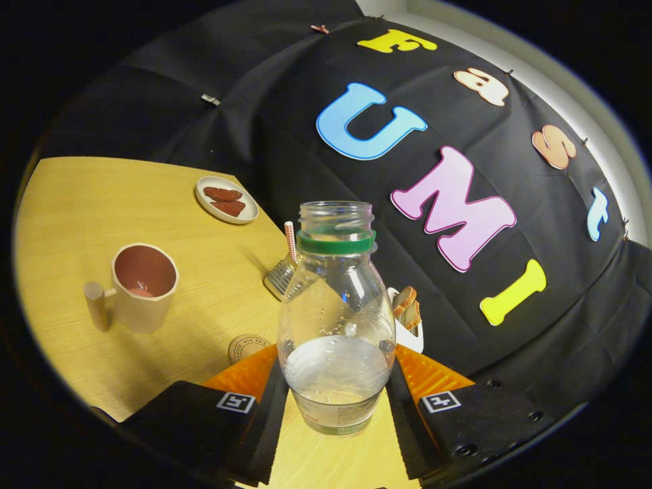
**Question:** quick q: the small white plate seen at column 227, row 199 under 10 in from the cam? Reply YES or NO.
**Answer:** NO

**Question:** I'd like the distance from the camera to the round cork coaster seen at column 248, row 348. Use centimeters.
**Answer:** 28.1 cm

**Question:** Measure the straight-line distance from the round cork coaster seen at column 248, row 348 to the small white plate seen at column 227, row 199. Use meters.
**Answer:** 0.496 m

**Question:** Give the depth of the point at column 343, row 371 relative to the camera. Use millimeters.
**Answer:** 86 mm

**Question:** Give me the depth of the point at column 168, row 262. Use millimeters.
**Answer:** 195 mm

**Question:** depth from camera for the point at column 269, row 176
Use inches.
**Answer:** 28.9 in

